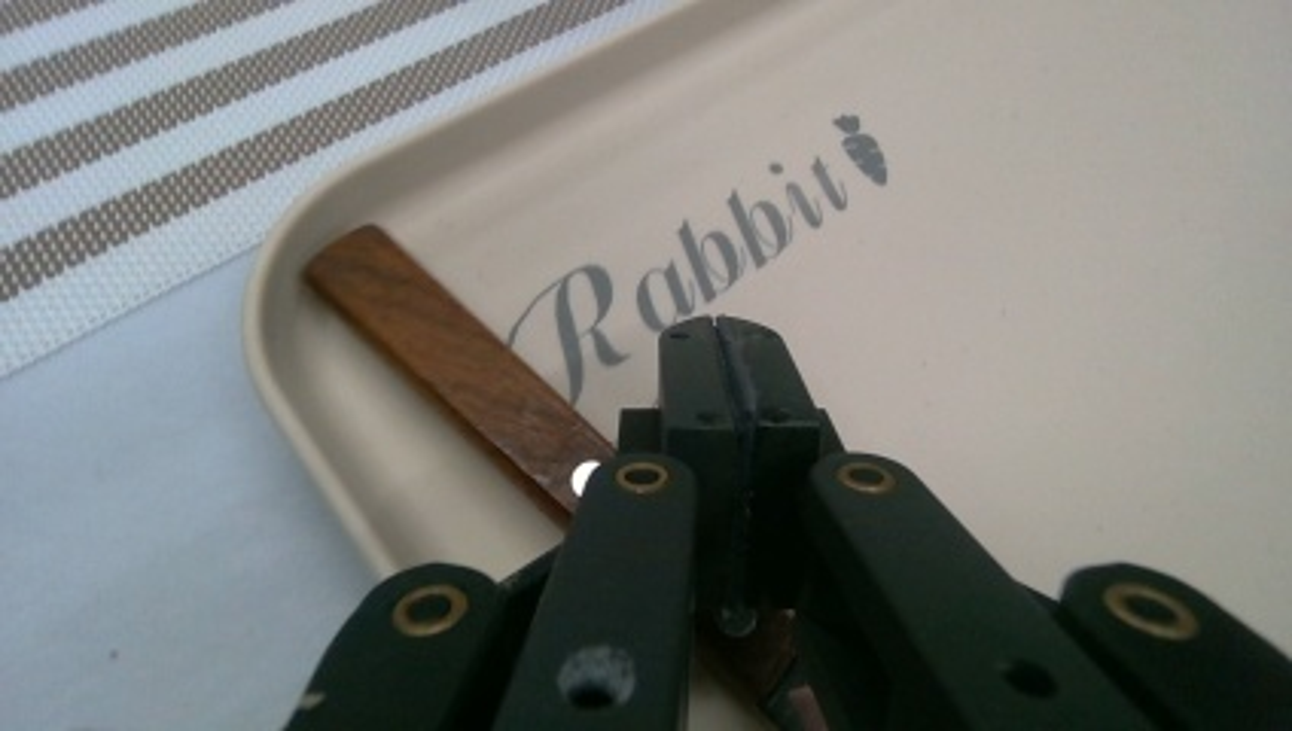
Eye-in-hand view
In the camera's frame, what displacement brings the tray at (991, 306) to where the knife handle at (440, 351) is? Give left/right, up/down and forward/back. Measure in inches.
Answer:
4.1 in left, 0.4 in down and 0.8 in back.
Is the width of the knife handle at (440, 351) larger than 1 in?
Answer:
No.
